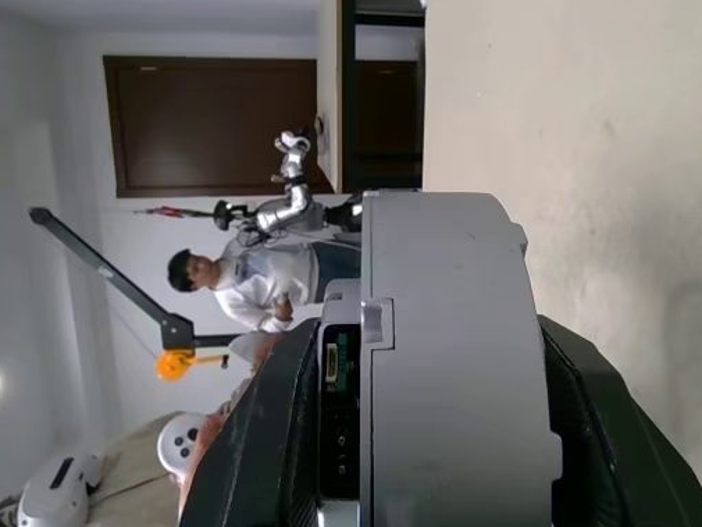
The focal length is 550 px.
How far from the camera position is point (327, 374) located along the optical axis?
0.081m

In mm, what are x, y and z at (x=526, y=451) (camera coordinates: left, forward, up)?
(-22, 68, -23)

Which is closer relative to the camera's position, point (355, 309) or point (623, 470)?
point (623, 470)

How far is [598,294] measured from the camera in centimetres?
28.4

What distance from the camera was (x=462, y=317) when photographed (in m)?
0.075

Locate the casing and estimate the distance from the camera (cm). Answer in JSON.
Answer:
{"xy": [449, 394], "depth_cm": 7.1}

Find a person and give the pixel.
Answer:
(253,294)

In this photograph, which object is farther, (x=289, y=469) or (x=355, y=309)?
(x=355, y=309)

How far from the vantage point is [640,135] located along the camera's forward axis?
9.63 inches

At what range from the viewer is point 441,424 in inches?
2.74

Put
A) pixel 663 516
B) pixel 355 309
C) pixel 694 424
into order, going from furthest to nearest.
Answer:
pixel 694 424
pixel 355 309
pixel 663 516

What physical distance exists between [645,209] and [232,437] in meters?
0.233

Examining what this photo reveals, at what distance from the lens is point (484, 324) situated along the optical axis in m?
0.075

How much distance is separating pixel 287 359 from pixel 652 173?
0.217m

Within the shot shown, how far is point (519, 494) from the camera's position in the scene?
0.220 ft

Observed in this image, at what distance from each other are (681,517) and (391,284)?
0.044 m

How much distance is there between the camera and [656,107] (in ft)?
0.761

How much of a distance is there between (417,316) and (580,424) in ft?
0.083

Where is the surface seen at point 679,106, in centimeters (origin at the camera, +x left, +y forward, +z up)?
(-13.3, 21.9, 6.4)
